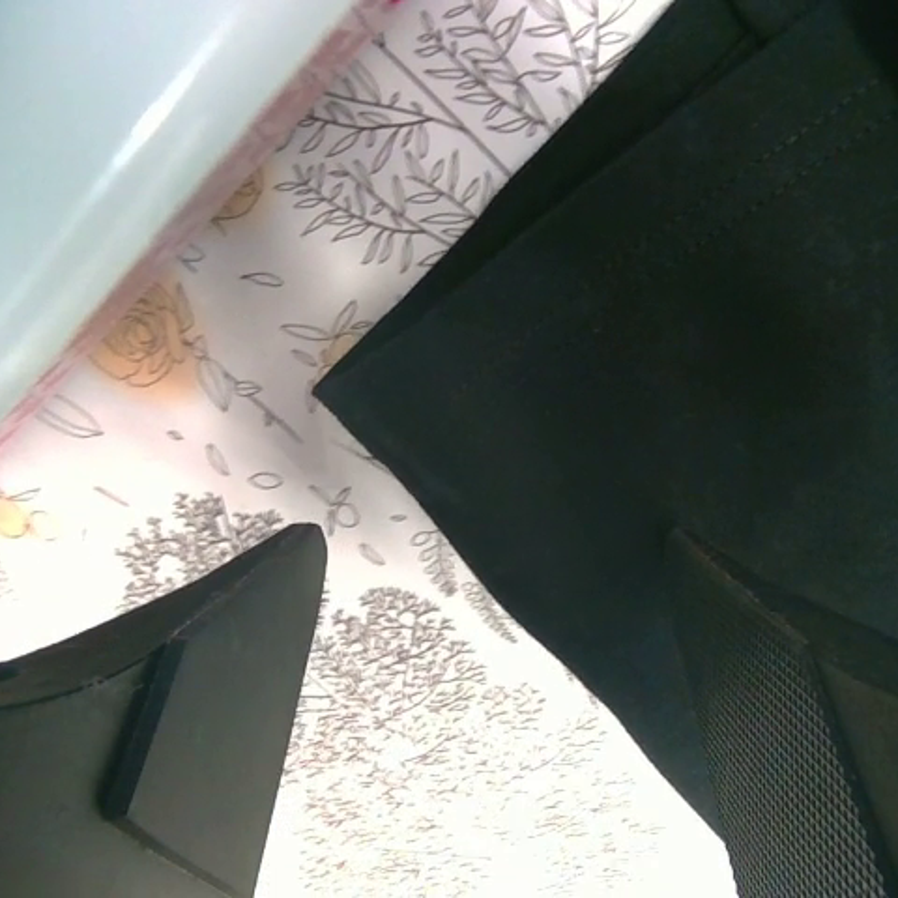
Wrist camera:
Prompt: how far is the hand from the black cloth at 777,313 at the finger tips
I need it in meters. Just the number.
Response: 0.071

